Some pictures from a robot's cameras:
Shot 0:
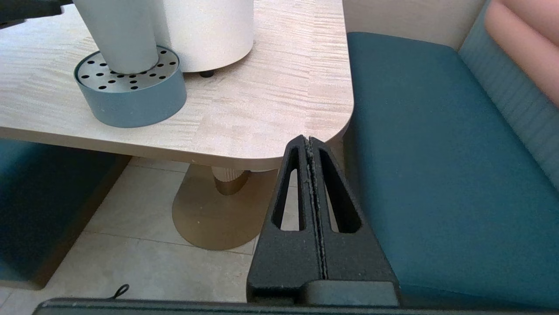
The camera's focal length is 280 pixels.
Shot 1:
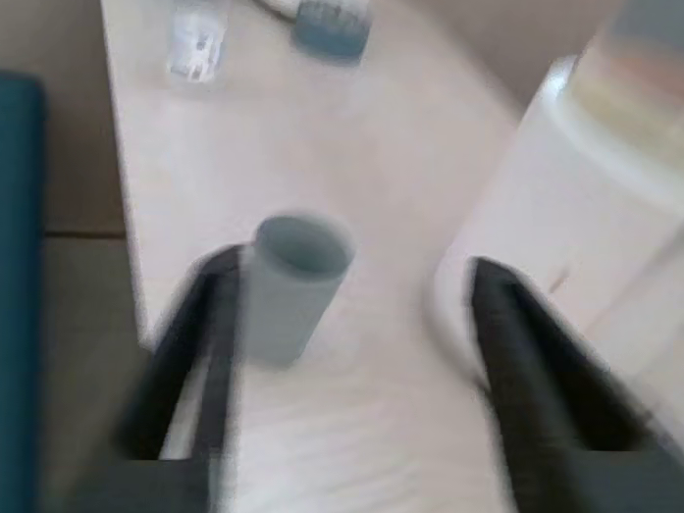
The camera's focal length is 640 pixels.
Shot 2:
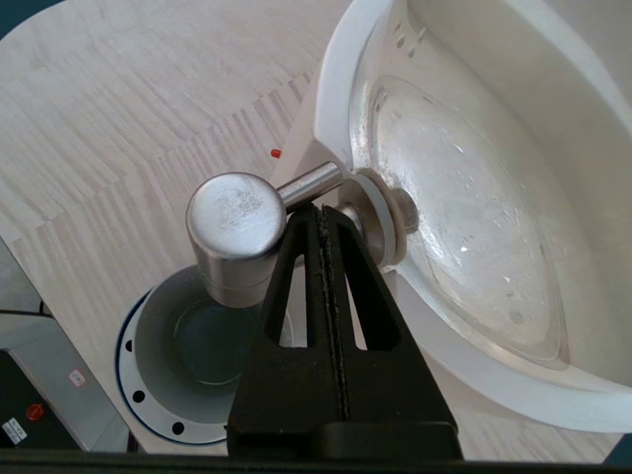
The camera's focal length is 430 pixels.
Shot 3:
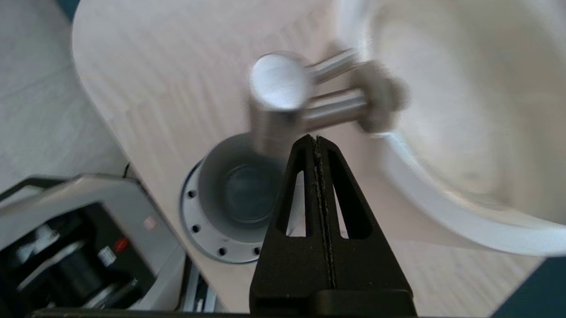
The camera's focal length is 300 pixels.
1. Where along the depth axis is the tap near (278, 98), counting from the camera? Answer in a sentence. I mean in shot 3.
The depth is 0.100 m.
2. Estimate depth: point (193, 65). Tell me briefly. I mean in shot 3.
Approximately 0.374 m.
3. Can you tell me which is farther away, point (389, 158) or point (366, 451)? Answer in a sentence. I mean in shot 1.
That's point (389, 158).
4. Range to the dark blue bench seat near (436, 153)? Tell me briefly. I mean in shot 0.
Roughly 0.777 m from the viewpoint.
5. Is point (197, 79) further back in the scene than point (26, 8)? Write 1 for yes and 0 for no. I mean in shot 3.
0
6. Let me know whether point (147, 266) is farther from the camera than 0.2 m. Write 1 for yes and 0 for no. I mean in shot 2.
1
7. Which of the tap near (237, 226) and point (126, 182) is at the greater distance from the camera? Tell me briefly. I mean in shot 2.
Probably point (126, 182).
